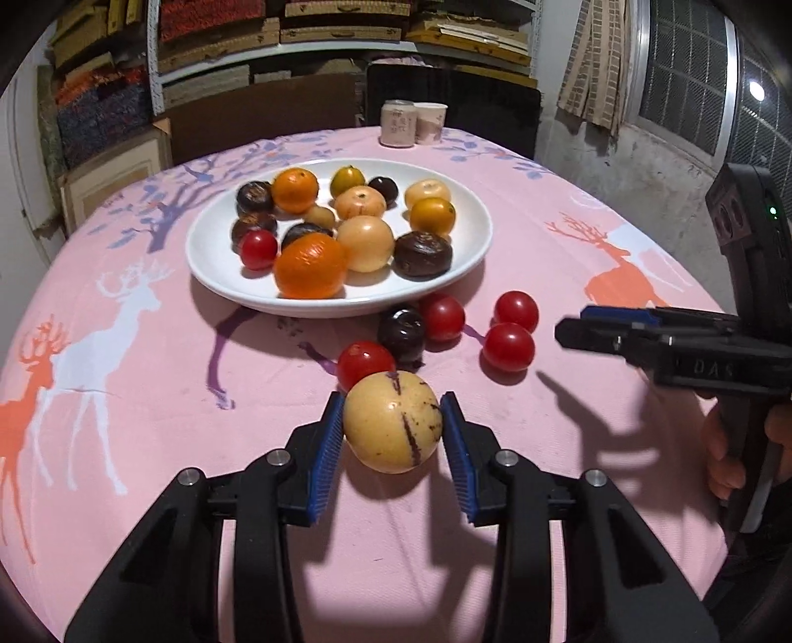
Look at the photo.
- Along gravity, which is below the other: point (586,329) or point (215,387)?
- point (215,387)
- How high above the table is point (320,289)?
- 2.8 cm
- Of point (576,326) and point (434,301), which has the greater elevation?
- point (576,326)
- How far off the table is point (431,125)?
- 4.0 cm
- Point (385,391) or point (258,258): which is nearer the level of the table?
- point (258,258)
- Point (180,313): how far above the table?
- 0.0 cm
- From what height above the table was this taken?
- 14.2 cm
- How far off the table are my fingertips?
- 2.2 cm
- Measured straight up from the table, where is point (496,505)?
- 6.7 cm
